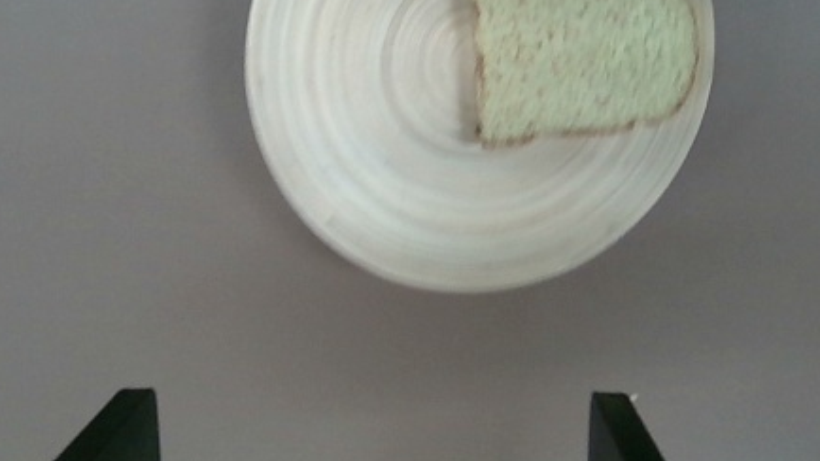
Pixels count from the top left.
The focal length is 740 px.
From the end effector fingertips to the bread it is 35.6 centimeters.
